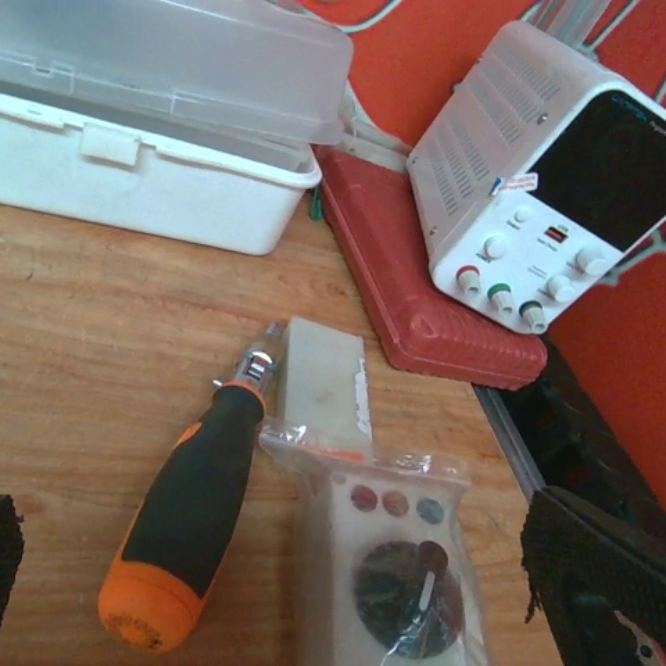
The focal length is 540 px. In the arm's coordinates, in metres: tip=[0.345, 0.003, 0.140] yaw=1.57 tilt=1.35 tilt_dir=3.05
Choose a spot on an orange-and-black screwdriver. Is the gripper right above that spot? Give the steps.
Orange-and-black screwdriver: at (190, 521)
Where the gripper would land: below the image
Gap right in the image ≈ 0.004 m
Gap up in the image ≈ 0.050 m
Image right, in the arm's axes = (cos(yaw), sin(yaw)) = (cos(1.57), sin(1.57)) = (0.001, 1.000)
Image up, in the arm's axes = (-sin(yaw), cos(yaw)) = (-1.000, 0.001)
Move = gap right × image right + gap up × image up = 0.004 × (0.001, 1.000) + 0.050 × (-1.000, 0.001) = (-0.050, 0.004) m
New position = tip + move = (0.345, 0.003) + (-0.050, 0.004) = (0.295, 0.007) m
Distance to move = √((-0.050)² + 0.004²) = 0.050 m
Lined up (within 0.02 m)? 0.050 ≥ 0.02, so no
